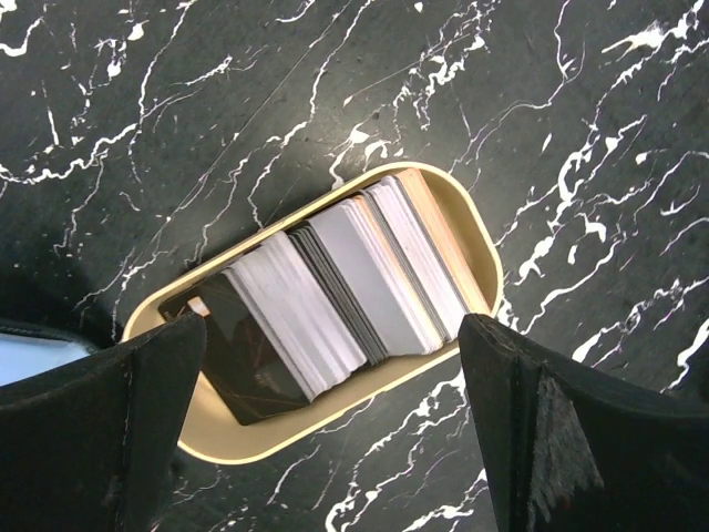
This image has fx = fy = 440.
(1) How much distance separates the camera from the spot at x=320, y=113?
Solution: approximately 23.5 cm
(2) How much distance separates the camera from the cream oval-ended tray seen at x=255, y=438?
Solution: approximately 24.0 cm
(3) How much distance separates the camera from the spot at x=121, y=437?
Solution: approximately 9.2 cm
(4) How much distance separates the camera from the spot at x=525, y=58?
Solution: approximately 23.8 cm
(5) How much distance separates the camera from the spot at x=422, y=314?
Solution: approximately 21.0 cm
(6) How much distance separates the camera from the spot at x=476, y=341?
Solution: approximately 13.0 cm
